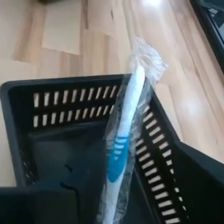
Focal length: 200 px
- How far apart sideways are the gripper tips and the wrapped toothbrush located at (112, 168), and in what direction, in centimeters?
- 1.8 cm to the left
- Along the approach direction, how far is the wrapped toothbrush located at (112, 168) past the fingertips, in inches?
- ~0.9 in
